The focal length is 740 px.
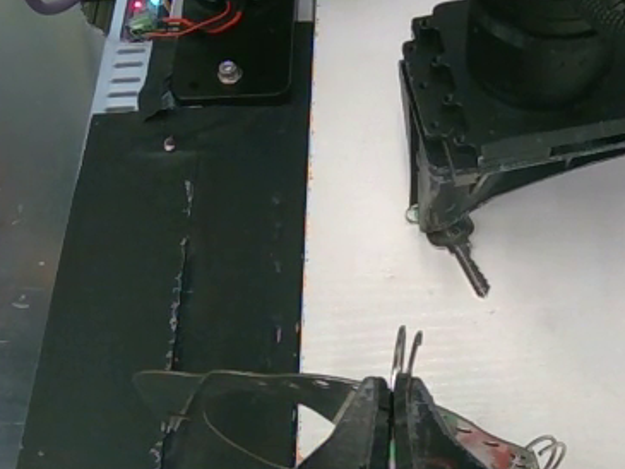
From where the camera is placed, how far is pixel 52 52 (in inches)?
18.93

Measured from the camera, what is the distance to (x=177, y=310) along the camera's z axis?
0.374 metres

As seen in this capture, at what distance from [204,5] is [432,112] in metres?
0.228

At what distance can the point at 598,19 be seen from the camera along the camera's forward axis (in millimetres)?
208

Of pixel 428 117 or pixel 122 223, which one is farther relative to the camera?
pixel 122 223

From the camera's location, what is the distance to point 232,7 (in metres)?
0.468

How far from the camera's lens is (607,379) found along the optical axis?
0.325 m

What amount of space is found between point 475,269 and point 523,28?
142 mm

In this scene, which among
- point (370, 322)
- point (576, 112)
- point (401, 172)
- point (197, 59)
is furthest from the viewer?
point (197, 59)

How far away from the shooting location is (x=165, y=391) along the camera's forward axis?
35.0cm

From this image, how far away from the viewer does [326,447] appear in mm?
103

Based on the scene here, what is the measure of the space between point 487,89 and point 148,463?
0.217 metres

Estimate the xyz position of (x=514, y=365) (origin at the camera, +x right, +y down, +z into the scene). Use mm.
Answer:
(95, 61, 335)

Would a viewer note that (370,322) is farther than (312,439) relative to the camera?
Yes

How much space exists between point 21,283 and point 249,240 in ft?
0.386

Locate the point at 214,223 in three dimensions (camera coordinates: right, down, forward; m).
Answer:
(-0.050, -0.005, 0.399)

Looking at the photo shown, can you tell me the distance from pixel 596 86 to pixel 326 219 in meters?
0.161

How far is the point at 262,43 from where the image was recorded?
455mm

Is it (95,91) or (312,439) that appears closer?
(312,439)

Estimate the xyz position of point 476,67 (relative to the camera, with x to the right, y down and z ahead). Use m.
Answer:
(0.063, -0.063, 0.280)

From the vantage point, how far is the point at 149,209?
408 millimetres

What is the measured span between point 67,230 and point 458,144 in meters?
0.225

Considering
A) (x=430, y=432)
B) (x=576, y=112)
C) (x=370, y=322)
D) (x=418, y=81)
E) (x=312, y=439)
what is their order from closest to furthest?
(x=430, y=432), (x=576, y=112), (x=418, y=81), (x=312, y=439), (x=370, y=322)
